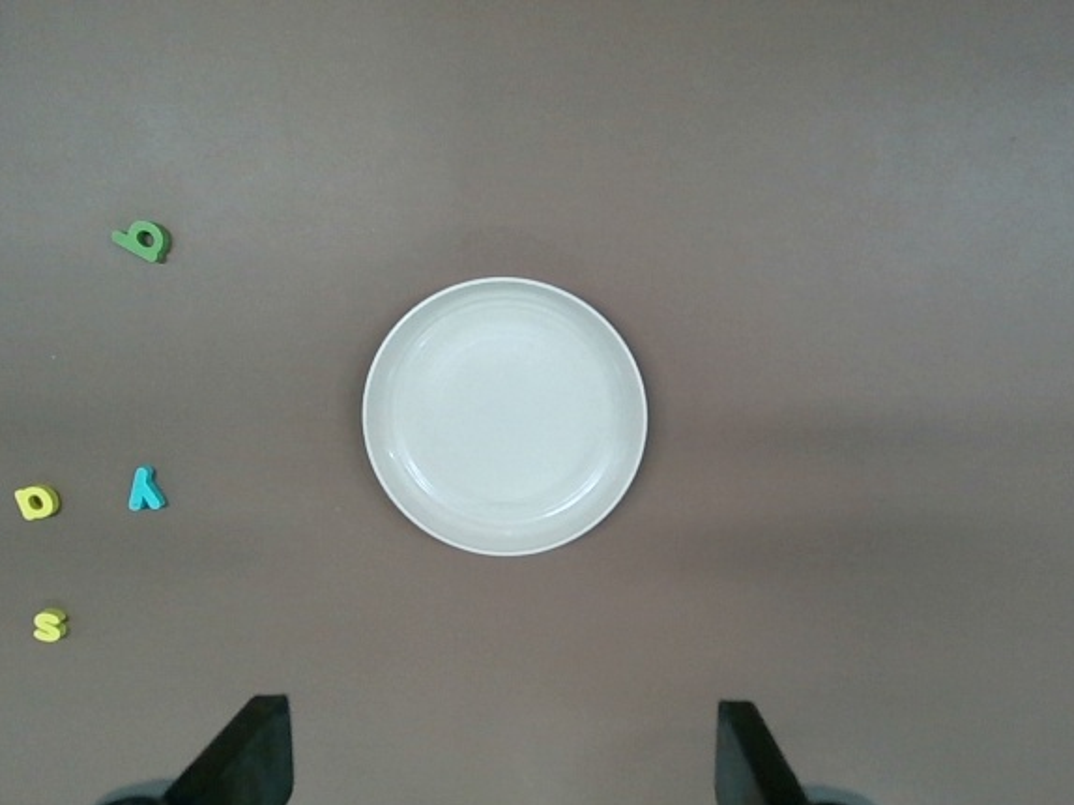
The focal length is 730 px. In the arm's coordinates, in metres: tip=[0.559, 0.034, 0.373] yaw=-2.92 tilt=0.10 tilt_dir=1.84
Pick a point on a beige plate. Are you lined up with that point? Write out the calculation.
Beige plate: at (507, 418)
Where the gripper would land: (535, 422)
Offset right in the picture ≈ -0.021 m
Offset up in the picture ≈ 0.004 m
Picture right, in the arm's axes = (cos(yaw), sin(yaw)) = (cos(-2.92), sin(-2.92)) = (-0.976, -0.220)
Picture up, in the arm's axes = (-sin(yaw), cos(yaw)) = (0.220, -0.976)
Move = offset right × picture right + offset up × picture up = -0.021 × (-0.976, -0.220) + 0.004 × (0.220, -0.976) = (0.021, 0.001) m
New position = tip + move = (0.559, 0.034) + (0.021, 0.001) = (0.580, 0.035) m
Distance to move = √(0.021² + 0.001²) = 0.021 m
Lined up (within 0.02 m)? 0.021 ≥ 0.02, so no
